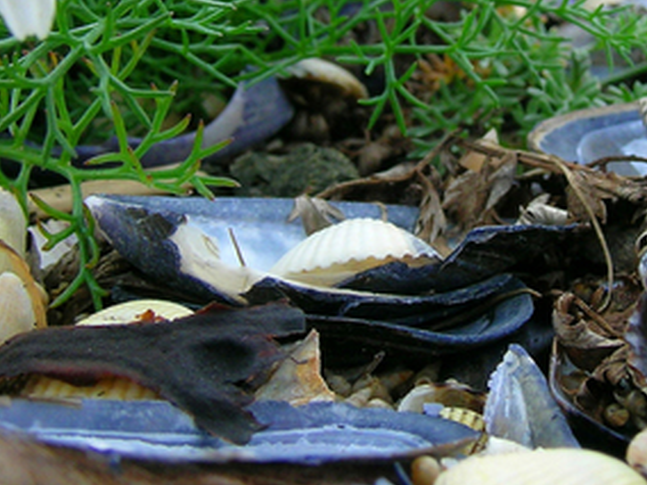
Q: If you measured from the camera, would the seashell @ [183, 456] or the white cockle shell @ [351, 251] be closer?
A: the seashell
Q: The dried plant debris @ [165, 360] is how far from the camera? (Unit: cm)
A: approximately 17.0 centimeters
